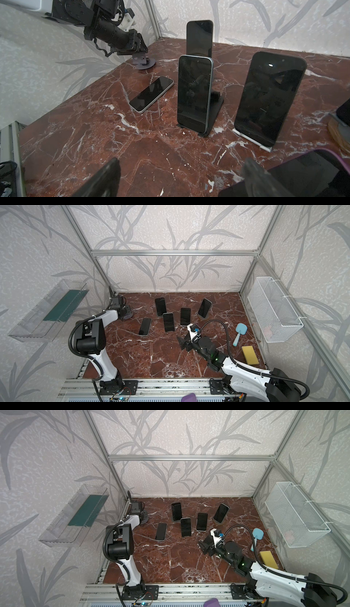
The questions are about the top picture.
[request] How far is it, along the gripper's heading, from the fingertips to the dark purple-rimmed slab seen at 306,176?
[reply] It's 0.8 centimetres.
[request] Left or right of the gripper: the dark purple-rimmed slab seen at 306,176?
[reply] Right, I think.
